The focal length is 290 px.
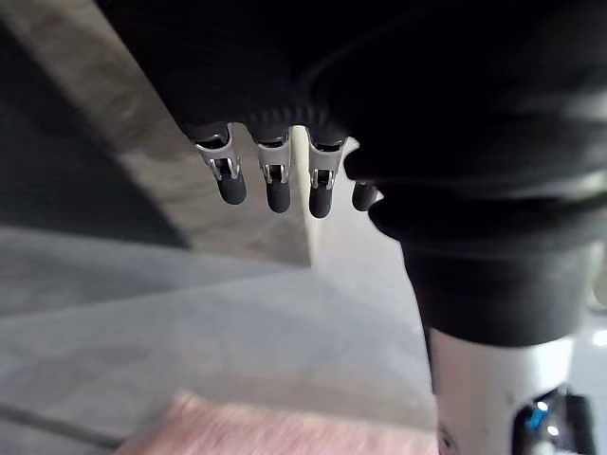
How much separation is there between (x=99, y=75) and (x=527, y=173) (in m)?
0.19

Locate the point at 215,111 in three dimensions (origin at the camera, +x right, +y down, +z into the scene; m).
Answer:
(-0.025, -0.032, 0.074)

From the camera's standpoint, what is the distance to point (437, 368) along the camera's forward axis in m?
0.07

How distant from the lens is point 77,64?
0.14 meters

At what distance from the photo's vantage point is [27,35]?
131mm

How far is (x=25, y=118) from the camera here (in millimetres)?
180

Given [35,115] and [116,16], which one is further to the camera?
[35,115]

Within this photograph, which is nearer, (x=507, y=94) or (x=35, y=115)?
(x=507, y=94)

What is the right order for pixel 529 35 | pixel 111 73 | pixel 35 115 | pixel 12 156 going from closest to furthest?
pixel 529 35 → pixel 111 73 → pixel 35 115 → pixel 12 156

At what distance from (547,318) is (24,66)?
0.24 metres

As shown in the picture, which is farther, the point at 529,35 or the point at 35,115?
the point at 35,115

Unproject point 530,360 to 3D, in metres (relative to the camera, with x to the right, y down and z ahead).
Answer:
(0.039, 0.022, 0.052)

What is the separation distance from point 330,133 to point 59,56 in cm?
15.3

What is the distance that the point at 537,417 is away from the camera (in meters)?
0.06

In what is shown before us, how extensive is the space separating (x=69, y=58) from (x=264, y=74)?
145mm

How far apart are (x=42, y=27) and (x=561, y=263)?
207 millimetres

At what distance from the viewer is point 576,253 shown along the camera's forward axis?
0.149 feet

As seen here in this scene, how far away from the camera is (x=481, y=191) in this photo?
0.05 meters

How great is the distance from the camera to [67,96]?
0.531 feet

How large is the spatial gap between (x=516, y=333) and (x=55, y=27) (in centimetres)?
20.3

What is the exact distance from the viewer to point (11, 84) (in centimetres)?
15.8

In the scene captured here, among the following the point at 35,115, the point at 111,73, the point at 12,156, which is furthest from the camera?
the point at 12,156

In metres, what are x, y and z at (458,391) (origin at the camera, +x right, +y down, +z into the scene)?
(0.030, 0.032, 0.061)
